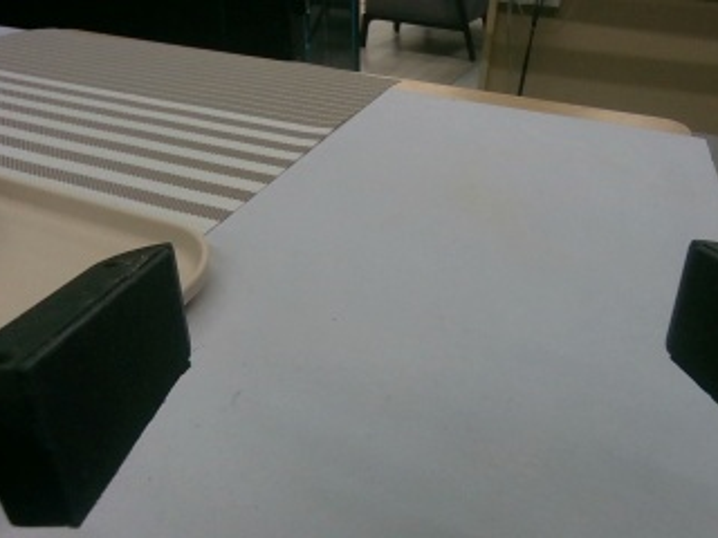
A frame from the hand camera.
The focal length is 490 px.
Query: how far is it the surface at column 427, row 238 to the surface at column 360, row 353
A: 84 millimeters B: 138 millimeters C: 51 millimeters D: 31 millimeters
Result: A
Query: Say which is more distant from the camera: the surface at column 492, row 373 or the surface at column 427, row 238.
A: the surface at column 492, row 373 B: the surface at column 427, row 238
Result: B
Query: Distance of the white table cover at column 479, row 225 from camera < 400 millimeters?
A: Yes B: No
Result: A
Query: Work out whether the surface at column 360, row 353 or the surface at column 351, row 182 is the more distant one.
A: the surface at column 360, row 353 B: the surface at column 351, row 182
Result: B
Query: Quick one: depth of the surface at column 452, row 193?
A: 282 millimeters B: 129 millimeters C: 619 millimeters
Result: A
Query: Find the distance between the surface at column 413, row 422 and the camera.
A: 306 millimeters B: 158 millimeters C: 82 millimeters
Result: B
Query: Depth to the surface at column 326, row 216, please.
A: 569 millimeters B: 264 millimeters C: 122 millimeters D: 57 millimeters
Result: B
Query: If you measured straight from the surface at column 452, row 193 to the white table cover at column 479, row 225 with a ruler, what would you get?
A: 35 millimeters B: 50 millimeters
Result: A
